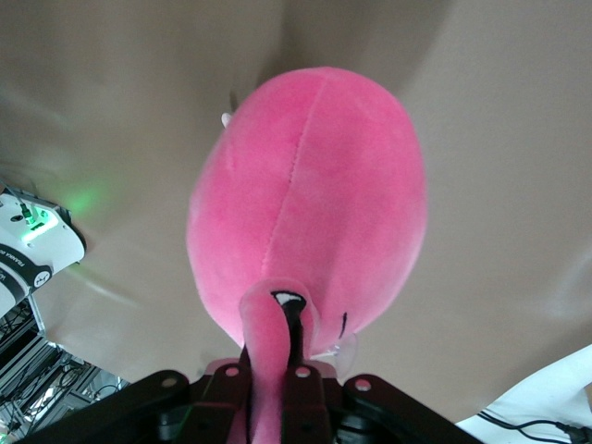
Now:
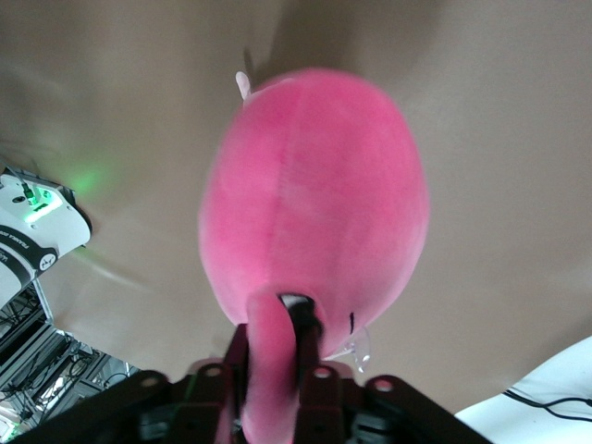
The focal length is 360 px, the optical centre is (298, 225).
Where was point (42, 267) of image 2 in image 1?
[36, 284]
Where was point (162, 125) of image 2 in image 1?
[154, 155]
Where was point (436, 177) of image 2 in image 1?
hidden
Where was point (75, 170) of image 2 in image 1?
[71, 191]
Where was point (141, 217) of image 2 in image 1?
[134, 238]
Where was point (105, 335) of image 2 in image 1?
[97, 348]
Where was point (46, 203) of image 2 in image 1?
[43, 223]
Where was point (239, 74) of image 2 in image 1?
[224, 115]
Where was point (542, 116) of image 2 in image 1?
[498, 161]
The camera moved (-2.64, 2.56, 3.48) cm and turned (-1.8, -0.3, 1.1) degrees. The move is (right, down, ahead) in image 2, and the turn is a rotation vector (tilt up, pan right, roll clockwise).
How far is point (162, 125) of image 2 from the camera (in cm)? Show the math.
Same point in image 1: (154, 155)
Lens distortion: small
With the camera's turn undone = (154, 155) rotated by (1.8, 0.3, -1.1) degrees = (154, 146)
Disparity in y = 146 - 125 = 21 px
Pixels from centre = 146 - 225 = -79 px
Depth = (focal length * move down - pixels from centre * move ahead) / disparity = (360 * 2.56 - (-79) * 3.48) / 21 = (921.6 - (-274.92)) / 21 = 1196.52 / 21 = 57.0 cm
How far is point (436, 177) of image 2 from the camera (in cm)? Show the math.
Same point in image 1: hidden, so can't triangulate
Estimated depth ~ 47.8 cm
